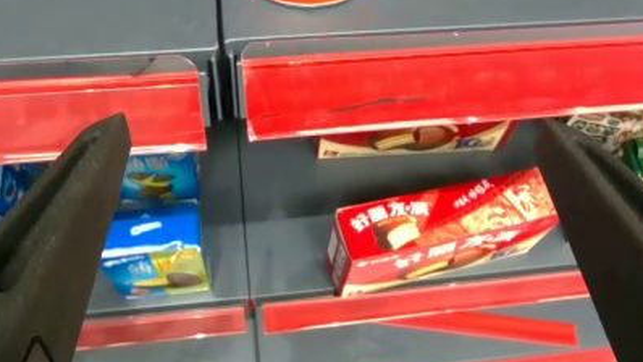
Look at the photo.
the spot at pixel column 474, row 75 distance from viewpoint (centimeters): 26
farthest of the spot at pixel column 446, row 341 and the spot at pixel column 204, row 102: spot at pixel column 446, row 341
depth at the spot at pixel column 147, row 333 (centimeters): 58
